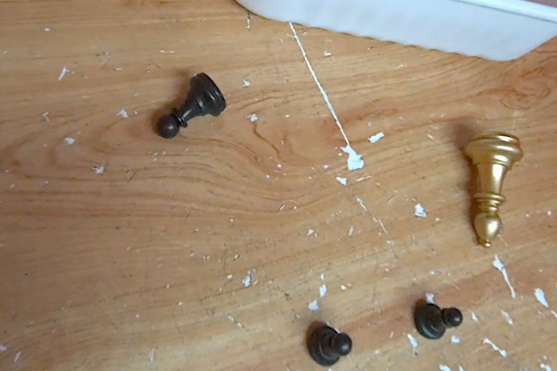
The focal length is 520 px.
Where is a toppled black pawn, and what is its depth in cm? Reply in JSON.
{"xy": [203, 103], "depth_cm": 24.5}
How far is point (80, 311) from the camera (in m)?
0.208
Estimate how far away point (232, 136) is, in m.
0.260
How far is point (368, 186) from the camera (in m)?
0.274
